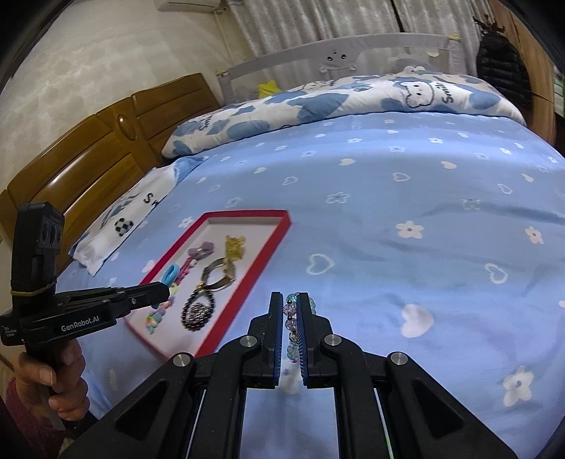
how far apart the tray @ [283, 233] and point [443, 144]
A rough figure will do.
49 cm
Of the tray @ [283, 233] and point [226, 111], which is a longer way from the camera?
point [226, 111]
Between point [336, 365] and point [364, 266], which is at greater depth?
point [364, 266]
